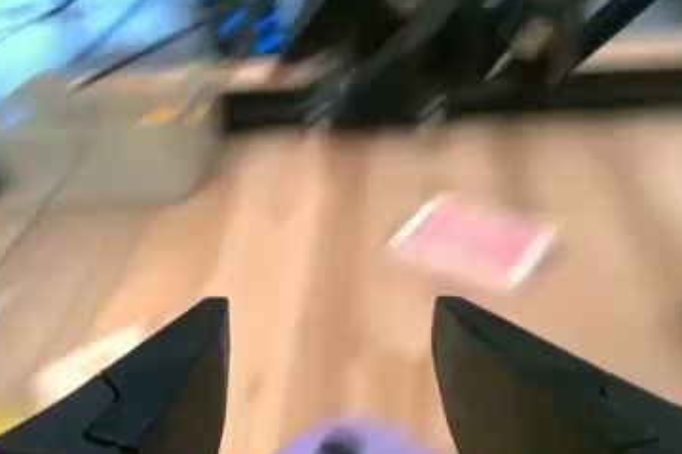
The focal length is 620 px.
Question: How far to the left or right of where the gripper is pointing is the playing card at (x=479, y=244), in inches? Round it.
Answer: Right 5 in

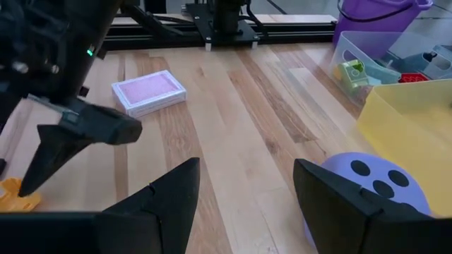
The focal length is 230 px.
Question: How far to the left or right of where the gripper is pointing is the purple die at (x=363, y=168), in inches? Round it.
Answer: Right 4 in

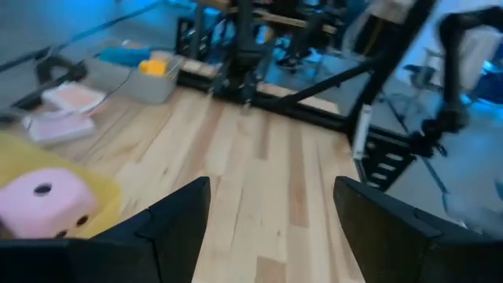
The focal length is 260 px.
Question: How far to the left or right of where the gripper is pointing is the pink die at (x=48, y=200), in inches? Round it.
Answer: Left 10 in

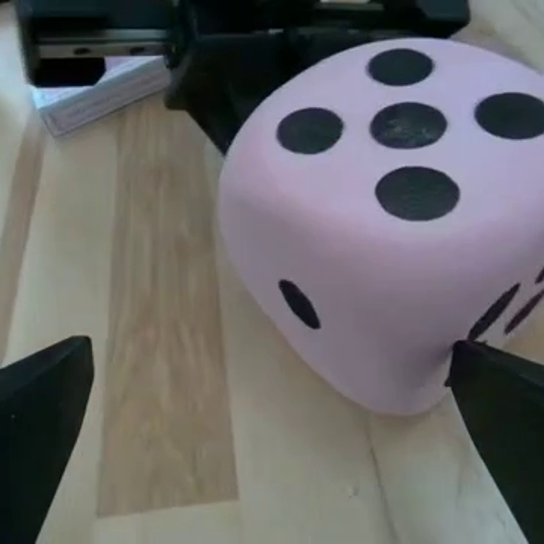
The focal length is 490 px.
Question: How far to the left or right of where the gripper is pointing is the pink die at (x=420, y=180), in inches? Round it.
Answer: Right 1 in

